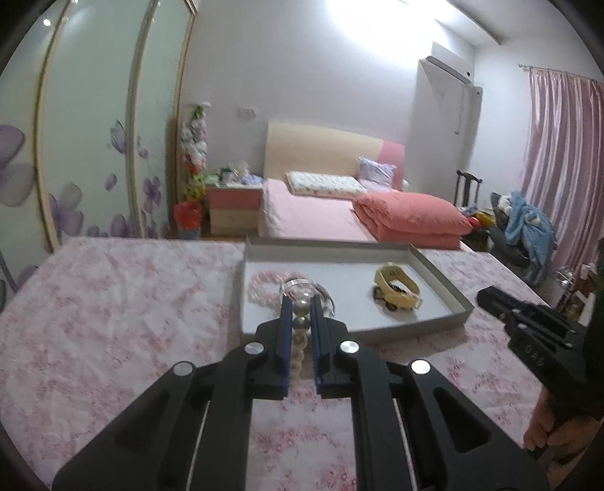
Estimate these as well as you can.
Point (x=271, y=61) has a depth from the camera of 162.8 cm.
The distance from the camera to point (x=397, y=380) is 6.3 cm.
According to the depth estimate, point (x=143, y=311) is 23.4 cm from the camera.
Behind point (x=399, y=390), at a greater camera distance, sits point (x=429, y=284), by 30.8 cm.
